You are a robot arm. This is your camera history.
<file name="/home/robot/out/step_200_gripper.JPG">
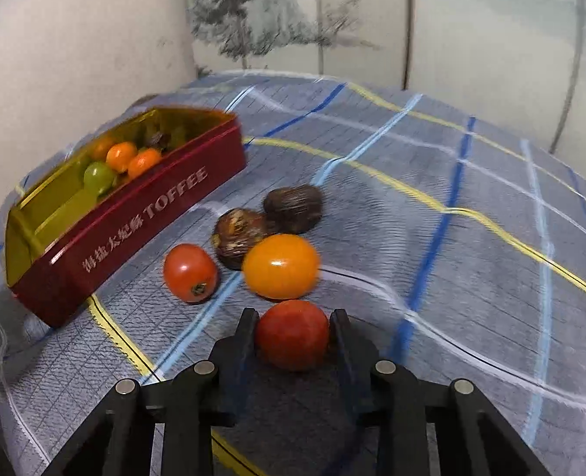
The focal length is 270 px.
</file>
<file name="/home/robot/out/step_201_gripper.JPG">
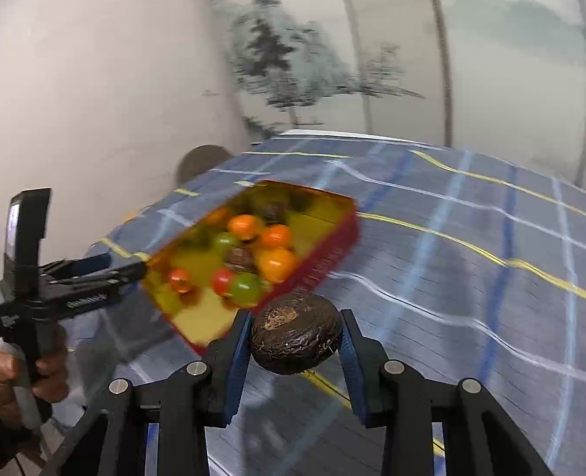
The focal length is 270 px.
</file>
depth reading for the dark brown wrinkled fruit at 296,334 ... 9.6 cm.
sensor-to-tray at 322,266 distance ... 27.0 cm.
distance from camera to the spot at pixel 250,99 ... 161.0 cm.
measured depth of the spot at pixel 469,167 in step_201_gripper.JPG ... 41.3 cm.
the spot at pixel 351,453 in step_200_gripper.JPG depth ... 8.4 cm.
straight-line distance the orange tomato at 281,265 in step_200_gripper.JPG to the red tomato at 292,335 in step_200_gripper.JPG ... 4.0 cm.
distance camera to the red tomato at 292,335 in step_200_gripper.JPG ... 9.7 cm.
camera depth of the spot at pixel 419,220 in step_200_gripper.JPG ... 18.0 cm.
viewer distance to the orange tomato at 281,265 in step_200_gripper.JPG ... 12.9 cm.
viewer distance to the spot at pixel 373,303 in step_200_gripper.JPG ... 13.7 cm.
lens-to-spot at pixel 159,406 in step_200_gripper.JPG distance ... 5.9 cm.
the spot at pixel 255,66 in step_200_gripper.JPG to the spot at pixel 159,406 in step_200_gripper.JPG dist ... 151.0 cm.
